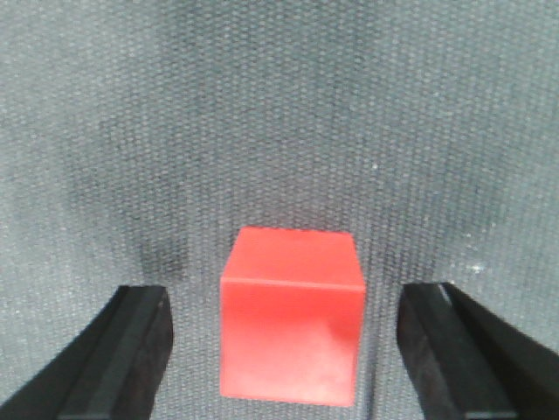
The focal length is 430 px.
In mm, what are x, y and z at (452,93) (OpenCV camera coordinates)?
(45, -27, 114)

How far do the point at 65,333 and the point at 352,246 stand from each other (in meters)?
0.099

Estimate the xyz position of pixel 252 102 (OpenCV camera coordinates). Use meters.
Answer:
(-0.007, -0.025, 0.118)

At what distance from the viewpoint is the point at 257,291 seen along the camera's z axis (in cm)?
10.0

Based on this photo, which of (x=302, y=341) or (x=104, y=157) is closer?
(x=302, y=341)

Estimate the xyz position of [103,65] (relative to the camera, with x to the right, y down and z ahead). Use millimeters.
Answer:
(-47, -35, 117)

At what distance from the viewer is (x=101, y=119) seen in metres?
0.121

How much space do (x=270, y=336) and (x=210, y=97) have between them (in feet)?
0.211

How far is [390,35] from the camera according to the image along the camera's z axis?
11.0cm

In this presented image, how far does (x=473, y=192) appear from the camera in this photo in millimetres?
121

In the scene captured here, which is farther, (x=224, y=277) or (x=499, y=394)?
(x=224, y=277)

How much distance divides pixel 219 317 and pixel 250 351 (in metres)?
0.037

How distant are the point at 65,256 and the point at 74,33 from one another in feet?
0.217

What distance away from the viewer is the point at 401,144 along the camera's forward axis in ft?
0.389

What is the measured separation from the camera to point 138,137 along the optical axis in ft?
0.402

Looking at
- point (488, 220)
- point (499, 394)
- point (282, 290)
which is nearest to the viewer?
point (499, 394)

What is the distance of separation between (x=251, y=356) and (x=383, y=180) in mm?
59

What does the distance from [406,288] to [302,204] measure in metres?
0.037

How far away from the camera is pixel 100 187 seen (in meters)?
0.128

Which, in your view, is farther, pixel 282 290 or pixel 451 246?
pixel 451 246

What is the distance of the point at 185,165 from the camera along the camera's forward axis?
12.4cm

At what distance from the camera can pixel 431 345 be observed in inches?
3.46

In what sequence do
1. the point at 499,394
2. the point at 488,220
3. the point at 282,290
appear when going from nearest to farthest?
the point at 499,394, the point at 282,290, the point at 488,220
